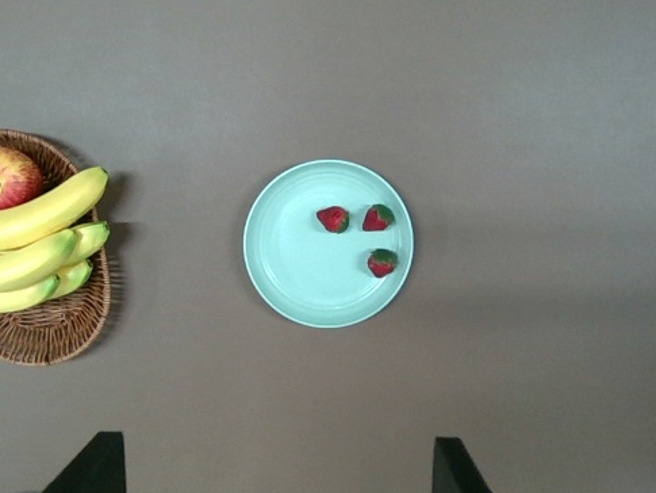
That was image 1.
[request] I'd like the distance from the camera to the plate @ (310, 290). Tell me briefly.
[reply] Close to 64.5 cm.
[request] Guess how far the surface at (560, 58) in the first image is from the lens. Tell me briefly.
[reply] Looks like 61.7 cm.
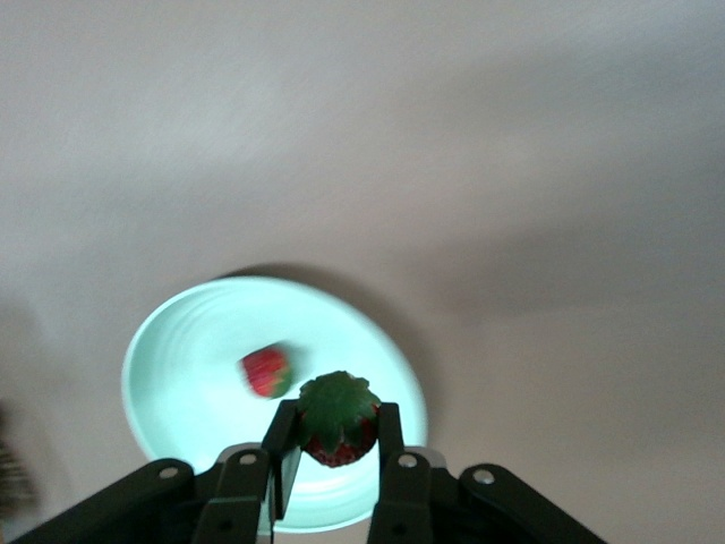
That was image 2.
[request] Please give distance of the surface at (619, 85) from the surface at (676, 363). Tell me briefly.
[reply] ~16.7 cm
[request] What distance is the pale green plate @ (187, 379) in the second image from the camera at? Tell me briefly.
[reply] The depth is 31.0 cm.
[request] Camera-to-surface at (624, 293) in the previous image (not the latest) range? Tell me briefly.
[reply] Roughly 66.3 cm.
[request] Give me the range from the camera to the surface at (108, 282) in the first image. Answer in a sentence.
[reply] The camera is 60.8 cm from the surface at (108, 282) in the first image.
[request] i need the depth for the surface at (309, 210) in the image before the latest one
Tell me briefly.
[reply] Close to 63.2 cm.
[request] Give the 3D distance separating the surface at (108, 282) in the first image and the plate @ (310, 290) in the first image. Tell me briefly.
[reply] Close to 24.0 cm.
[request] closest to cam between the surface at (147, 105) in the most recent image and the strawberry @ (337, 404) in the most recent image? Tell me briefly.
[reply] The strawberry @ (337, 404) in the most recent image, it seems.
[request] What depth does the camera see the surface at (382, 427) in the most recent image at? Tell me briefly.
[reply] Maybe 14.0 cm.
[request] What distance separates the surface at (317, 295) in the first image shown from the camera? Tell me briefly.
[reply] Looks like 64.6 cm.
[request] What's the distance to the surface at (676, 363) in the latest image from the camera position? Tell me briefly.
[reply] Roughly 26.4 cm.
